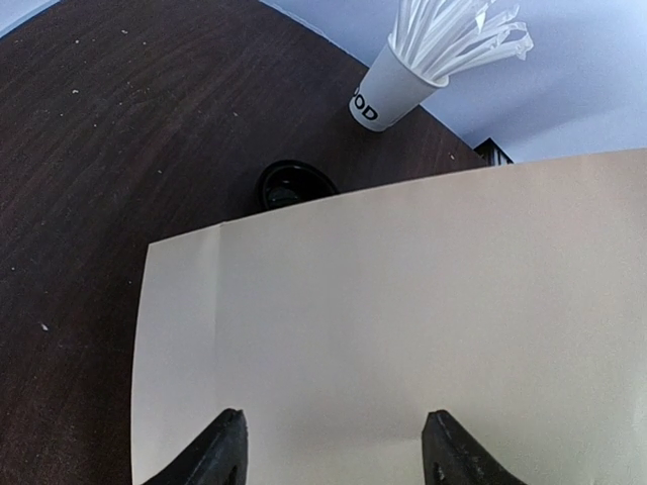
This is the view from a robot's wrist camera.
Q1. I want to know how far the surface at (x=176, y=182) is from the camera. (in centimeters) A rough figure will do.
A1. 27 cm

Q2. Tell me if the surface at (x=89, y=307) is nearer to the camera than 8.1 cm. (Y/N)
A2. N

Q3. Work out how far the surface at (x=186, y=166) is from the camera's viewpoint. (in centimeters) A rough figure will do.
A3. 28 cm

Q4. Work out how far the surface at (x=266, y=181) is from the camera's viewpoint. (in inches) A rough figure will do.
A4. 11 in

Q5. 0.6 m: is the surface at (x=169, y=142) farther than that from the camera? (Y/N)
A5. N

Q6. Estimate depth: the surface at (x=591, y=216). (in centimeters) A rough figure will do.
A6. 9 cm

